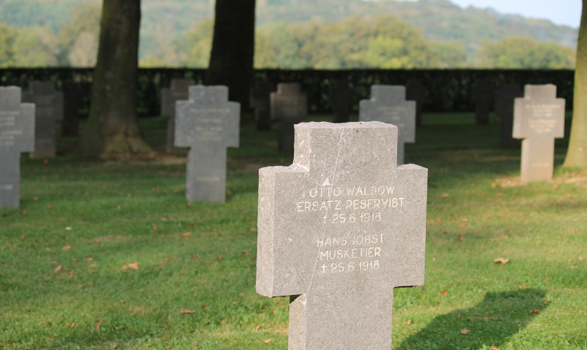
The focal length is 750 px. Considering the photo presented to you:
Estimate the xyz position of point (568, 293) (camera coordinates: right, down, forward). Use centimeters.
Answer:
(228, 98, 620)

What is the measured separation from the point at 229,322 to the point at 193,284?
987mm

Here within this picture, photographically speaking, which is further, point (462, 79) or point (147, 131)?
point (462, 79)

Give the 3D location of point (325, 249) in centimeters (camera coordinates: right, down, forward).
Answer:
(17, 40, 400)

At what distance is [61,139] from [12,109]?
33.6 ft

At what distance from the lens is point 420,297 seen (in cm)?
621

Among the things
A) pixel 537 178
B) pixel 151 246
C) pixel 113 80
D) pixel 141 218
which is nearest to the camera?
pixel 151 246

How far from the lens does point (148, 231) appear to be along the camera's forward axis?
8.78m

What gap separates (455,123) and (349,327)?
2159cm

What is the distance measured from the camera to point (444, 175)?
42.7 ft

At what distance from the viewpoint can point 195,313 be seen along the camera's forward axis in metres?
5.96

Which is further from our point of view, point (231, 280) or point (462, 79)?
point (462, 79)

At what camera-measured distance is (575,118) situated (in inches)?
465

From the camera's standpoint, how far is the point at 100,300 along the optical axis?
6.28 metres

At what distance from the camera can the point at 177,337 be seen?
5.45 m

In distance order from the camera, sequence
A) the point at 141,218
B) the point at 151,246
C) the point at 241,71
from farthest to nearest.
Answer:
the point at 241,71 → the point at 141,218 → the point at 151,246

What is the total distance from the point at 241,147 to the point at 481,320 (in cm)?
1269

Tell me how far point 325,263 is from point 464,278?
307 centimetres

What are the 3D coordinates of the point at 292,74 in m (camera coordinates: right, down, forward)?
(-0.06, -4.09, 30.30)

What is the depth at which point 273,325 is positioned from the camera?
5750 mm

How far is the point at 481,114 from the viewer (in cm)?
2358

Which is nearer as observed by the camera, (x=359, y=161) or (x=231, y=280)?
(x=359, y=161)

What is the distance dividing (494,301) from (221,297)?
2247 millimetres
